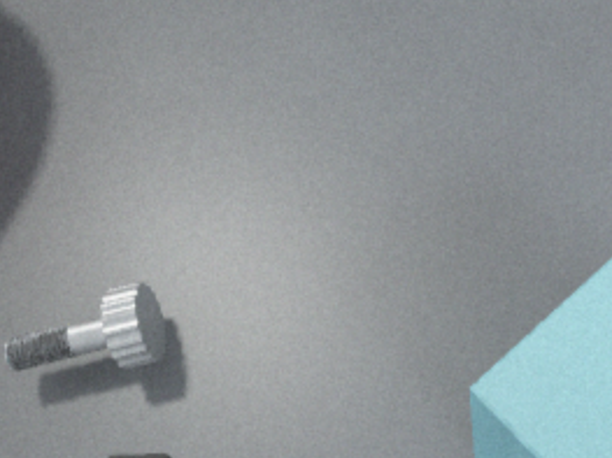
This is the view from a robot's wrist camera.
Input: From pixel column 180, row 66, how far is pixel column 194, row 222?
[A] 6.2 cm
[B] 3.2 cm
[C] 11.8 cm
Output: [A]
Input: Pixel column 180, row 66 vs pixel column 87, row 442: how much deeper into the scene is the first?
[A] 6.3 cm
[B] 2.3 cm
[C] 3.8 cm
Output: [A]
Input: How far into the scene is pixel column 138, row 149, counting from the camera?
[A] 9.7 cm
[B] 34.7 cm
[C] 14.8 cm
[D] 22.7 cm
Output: [D]
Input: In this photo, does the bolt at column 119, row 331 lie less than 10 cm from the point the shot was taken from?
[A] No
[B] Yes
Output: [A]
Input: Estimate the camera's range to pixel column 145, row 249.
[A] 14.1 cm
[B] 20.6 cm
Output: [B]
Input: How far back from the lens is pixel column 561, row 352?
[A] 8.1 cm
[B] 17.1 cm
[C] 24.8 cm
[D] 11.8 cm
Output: [D]
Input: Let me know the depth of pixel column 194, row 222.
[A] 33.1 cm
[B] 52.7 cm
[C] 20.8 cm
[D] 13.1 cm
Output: [C]
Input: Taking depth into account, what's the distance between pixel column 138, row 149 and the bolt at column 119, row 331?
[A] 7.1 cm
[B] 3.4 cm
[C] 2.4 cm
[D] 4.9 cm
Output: [A]
